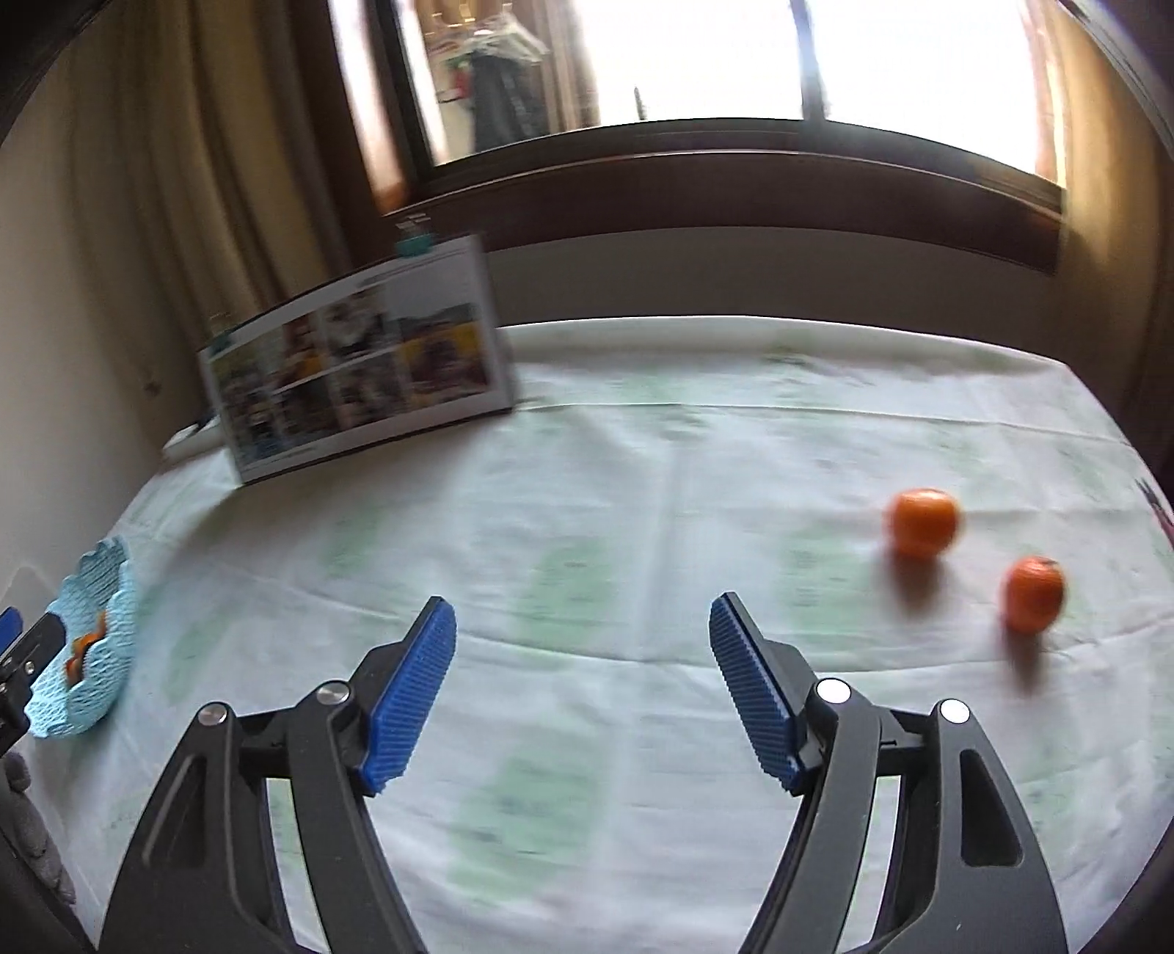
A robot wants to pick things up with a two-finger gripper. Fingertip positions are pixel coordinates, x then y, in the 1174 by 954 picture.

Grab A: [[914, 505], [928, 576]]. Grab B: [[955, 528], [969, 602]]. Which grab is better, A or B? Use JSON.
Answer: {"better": "A", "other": "slips"}

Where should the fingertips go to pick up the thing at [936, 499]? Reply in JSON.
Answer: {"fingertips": [[841, 522], [978, 528]]}

